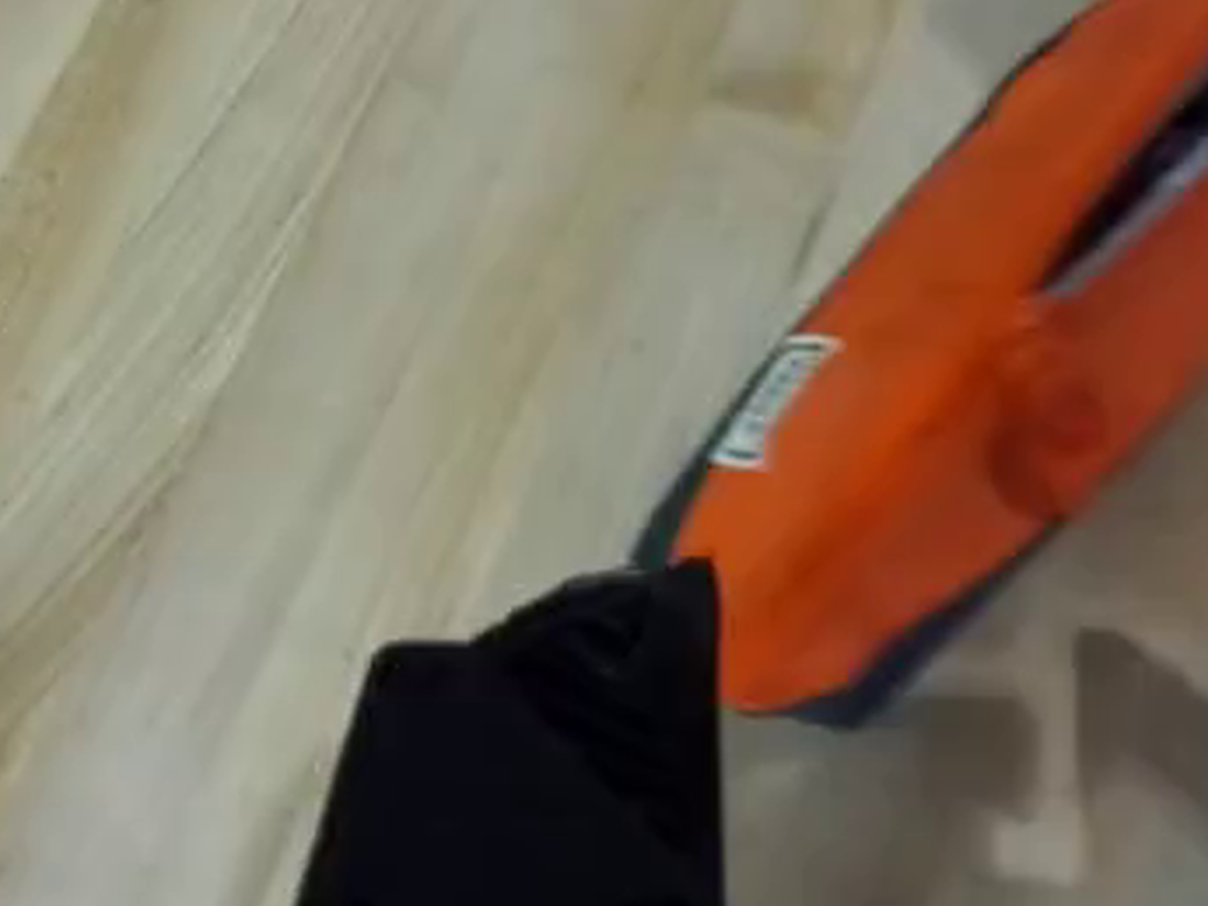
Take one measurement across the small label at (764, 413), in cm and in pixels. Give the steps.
Physical span ≈ 3.7 cm
Endpoints: (732, 465), (812, 338)
Span in the image = √((812 - 732)² + (465 - 338)²) = 150 px
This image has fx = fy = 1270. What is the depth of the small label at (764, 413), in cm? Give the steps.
Depth = focal length · physical span / span in the image = 1270 · 3.7 / 150 = 31.3 cm
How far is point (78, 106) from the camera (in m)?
0.378
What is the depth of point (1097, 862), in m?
0.321
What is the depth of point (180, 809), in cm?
32.7
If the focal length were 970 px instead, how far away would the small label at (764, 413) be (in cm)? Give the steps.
Depth = focal length · physical span / span in the image = 970 · 3.7 / 150 = 23.9 cm
